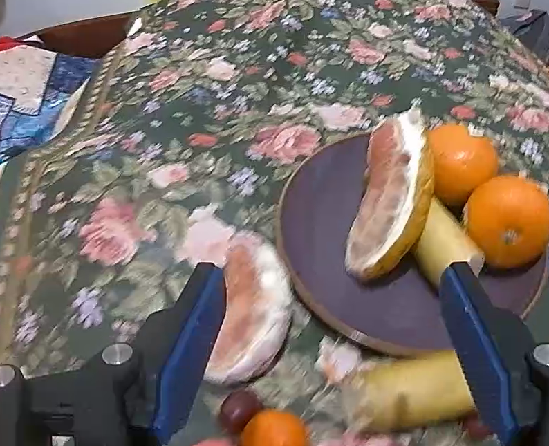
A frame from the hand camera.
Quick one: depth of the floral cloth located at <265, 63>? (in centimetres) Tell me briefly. The floral cloth located at <265, 63> has a depth from the camera of 46.0 centimetres.
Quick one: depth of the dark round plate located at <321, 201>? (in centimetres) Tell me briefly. The dark round plate located at <321, 201> has a depth from the camera of 30.7 centimetres.
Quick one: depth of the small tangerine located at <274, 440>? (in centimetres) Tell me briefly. The small tangerine located at <274, 440> has a depth from the camera of 18.5 centimetres.
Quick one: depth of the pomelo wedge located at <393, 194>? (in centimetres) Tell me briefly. The pomelo wedge located at <393, 194> has a depth from the camera of 25.3 centimetres.
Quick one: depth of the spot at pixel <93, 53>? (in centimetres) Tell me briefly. The spot at pixel <93, 53> has a depth from the camera of 84.9 centimetres.
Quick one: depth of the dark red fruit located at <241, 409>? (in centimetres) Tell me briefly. The dark red fruit located at <241, 409> has a depth from the camera of 20.9 centimetres.
